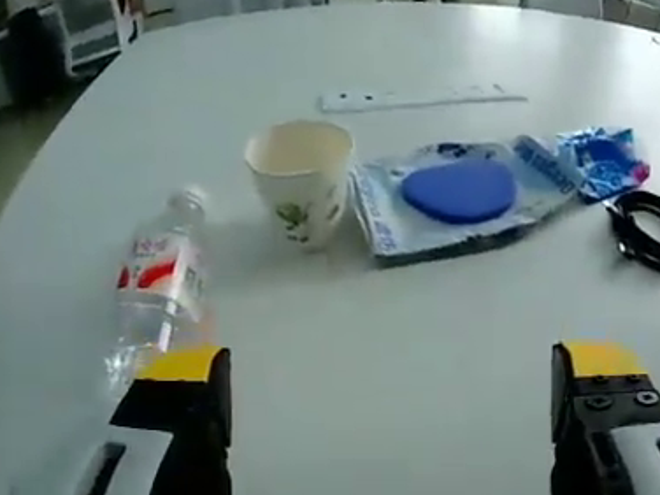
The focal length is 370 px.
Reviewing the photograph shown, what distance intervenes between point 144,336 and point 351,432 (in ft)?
0.422

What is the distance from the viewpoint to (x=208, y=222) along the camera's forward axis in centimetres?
31.3

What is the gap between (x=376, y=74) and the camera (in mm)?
493

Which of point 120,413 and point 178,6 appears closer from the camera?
point 120,413

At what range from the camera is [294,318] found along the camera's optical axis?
9.75 inches

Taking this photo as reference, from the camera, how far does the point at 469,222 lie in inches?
11.14

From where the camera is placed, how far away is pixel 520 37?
63.3 cm

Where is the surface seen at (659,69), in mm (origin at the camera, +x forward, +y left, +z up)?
(565, -807, 414)

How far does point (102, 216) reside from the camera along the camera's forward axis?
325mm

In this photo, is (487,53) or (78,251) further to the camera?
(487,53)

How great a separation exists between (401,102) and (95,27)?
2.369 meters

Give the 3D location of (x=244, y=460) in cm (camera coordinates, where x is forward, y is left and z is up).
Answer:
(18.6, 5.3, -12.4)

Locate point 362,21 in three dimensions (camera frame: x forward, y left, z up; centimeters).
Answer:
(68.5, -5.6, 47.7)

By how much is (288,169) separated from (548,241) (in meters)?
0.219

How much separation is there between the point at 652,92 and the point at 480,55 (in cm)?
37.6

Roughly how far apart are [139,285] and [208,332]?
61 mm

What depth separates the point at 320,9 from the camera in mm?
784

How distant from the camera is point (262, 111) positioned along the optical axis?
43.5 cm

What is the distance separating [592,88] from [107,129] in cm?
77.1

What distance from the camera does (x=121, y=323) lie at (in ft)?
0.658

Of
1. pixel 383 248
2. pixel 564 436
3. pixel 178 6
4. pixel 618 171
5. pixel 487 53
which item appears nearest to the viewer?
pixel 564 436

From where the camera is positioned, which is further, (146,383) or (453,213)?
(453,213)

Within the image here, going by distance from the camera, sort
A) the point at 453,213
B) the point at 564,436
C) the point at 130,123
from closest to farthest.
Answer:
1. the point at 564,436
2. the point at 453,213
3. the point at 130,123
